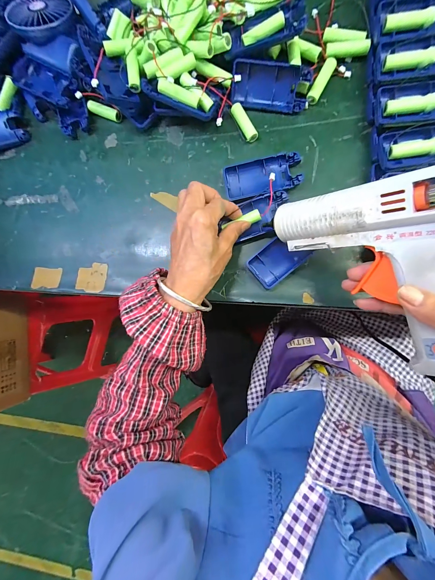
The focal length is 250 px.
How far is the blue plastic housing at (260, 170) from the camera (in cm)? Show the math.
Opposite edges: (224, 179), (300, 161)
Real size ≈ 9.9 cm
Size in the image = sqrt((300 - 224)^2 + (179 - 161)^2) = 78 px
Depth = focal length * real size / size in the image = 250 * 9.9 / 78 = 31.7 cm
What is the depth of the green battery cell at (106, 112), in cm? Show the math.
Opposite edges: (86, 104), (121, 118)
Real size ≈ 5.3 cm
Size in the image = sqrt((121 - 86)^2 + (118 - 104)^2) = 38 px
Depth = focal length * real size / size in the image = 250 * 5.3 / 38 = 34.9 cm
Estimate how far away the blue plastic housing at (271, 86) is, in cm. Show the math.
Opposite edges: (232, 70), (311, 80)
Real size ≈ 9.8 cm
Size in the image = sqrt((311 - 232)^2 + (80 - 70)^2) = 80 px
Depth = focal length * real size / size in the image = 250 * 9.8 / 80 = 30.6 cm
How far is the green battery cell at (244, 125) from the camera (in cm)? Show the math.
Opposite edges: (232, 104), (254, 141)
Real size ≈ 5.5 cm
Size in the image = sqrt((254 - 232)^2 + (141 - 104)^2) = 43 px
Depth = focal length * real size / size in the image = 250 * 5.5 / 43 = 32.0 cm
